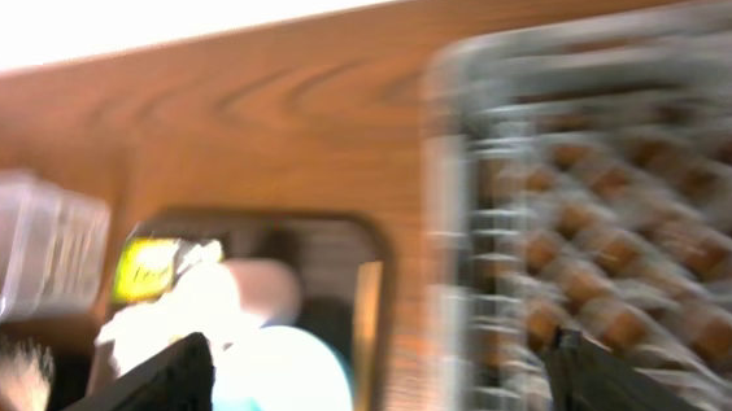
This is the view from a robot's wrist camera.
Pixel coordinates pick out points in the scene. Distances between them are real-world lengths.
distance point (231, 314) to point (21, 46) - 526 mm
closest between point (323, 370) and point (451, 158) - point (451, 158)
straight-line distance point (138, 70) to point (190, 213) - 220 mm
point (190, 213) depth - 456 mm
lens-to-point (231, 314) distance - 312 mm
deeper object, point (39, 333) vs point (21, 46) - point (21, 46)
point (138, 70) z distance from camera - 537 mm
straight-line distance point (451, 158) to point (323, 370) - 203 mm
